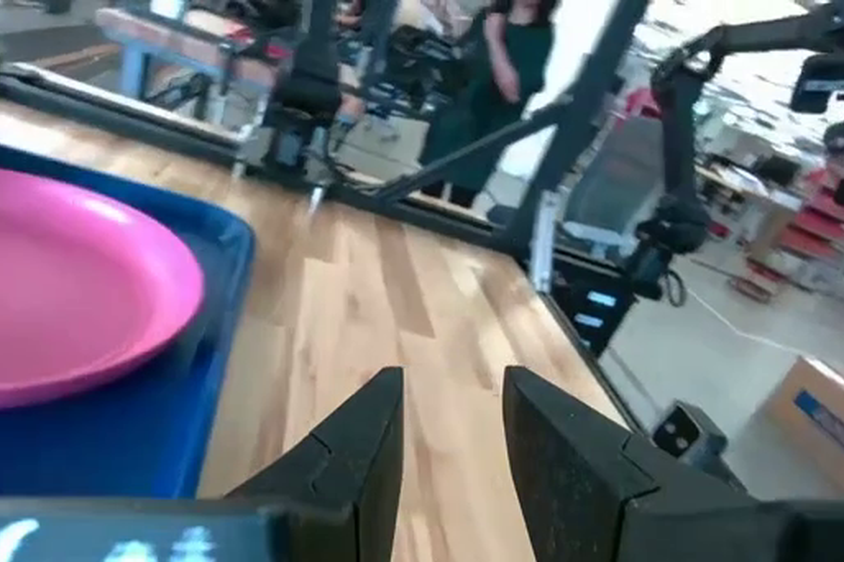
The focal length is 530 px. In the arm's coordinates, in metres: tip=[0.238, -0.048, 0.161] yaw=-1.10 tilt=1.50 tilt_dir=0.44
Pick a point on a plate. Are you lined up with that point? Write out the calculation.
Plate: at (43, 285)
Where the gripper would land if lowered straight down: below the picture
Error right in the picture ≈ -0.216 m
Error up in the picture ≈ 0.235 m
Picture right, in the arm's axes = (cos(yaw), sin(yaw)) = (cos(-1.10), sin(-1.10)) = (0.454, -0.891)
Picture up, in the arm's axes = (-sin(yaw), cos(yaw)) = (0.891, 0.454)
Move = error right × picture right + error up × picture up = -0.216 × (0.454, -0.891) + 0.235 × (0.891, 0.454) = (0.111, 0.299) m
Target = tip + move = (0.238, -0.048) + (0.111, 0.299) = (0.349, 0.251) m
Length of the move = √(0.111² + 0.299²) = 0.319 m
Lined up (within 0.02 m)? 0.319 ≥ 0.02, so no
